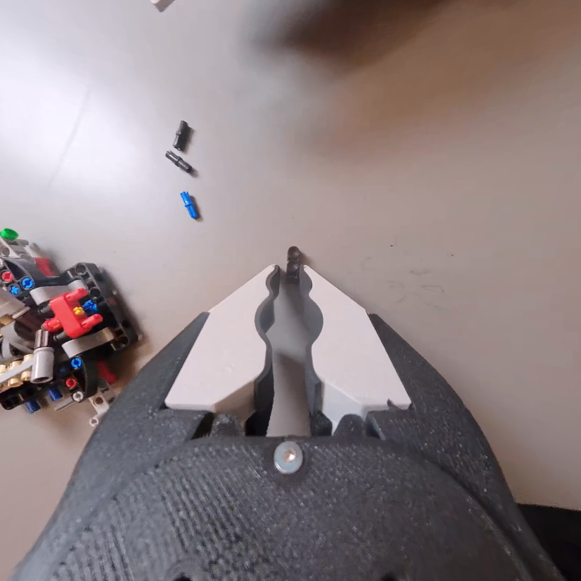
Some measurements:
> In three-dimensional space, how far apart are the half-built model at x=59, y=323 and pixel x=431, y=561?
Around 17.2 cm.
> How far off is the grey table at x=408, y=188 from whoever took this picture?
15.6 cm.
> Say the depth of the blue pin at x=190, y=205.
14.8 cm, roughly.
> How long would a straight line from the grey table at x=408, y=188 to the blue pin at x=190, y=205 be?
13.8 cm
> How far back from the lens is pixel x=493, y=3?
Around 15.2 cm.
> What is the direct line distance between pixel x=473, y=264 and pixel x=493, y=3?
approx 16.2 cm
